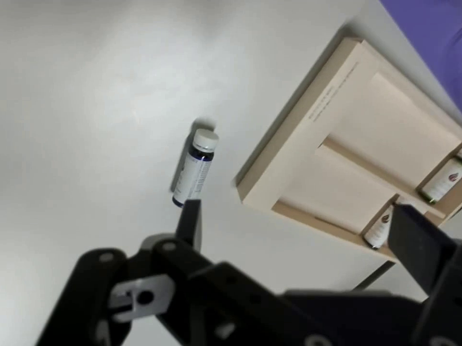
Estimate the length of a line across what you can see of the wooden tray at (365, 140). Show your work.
Physical span: about 19.0 cm
Edge pixels: (311, 226), (427, 97)
Span in the image = sqrt((427 - 311)^2 + (226 - 97)^2) = 173 px
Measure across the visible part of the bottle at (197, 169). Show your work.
Physical span: about 2.4 cm
Edge pixels: (183, 164), (207, 173)
Span in the image = sqrt((207 - 183)^2 + (173 - 164)^2) = 26 px
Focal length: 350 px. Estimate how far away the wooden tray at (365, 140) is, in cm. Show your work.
Distance from the camera = focal length * physical span / span in the image = 350 * 19.0 / 173 = 38.4 cm
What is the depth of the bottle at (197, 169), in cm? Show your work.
Distance from the camera = focal length * physical span / span in the image = 350 * 2.4 / 26 = 32.3 cm
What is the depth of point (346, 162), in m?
0.39
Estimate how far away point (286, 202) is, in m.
0.42
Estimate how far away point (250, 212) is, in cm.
41.3
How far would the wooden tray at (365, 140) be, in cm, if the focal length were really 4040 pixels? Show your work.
Distance from the camera = focal length * physical span / span in the image = 4040 * 19.0 / 173 = 443.7 cm
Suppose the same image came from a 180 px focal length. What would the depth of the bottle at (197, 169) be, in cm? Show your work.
Distance from the camera = focal length * physical span / span in the image = 180 * 2.4 / 26 = 16.6 cm
